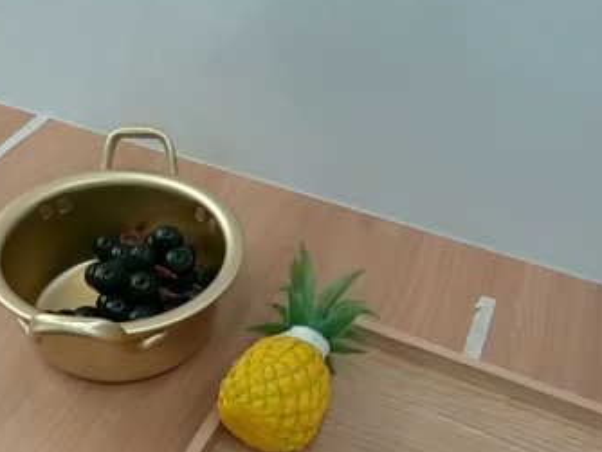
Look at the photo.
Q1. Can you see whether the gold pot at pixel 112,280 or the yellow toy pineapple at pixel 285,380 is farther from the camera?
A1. The gold pot.

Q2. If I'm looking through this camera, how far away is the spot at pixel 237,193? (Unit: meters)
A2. 0.62 meters.

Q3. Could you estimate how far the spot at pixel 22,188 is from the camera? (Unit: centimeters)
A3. 59 centimeters.

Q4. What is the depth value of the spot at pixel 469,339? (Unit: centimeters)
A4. 50 centimeters.

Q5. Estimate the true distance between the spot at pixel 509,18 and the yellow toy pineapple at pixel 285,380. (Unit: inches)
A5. 11 inches.

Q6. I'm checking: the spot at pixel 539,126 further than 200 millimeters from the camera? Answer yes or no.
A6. Yes.

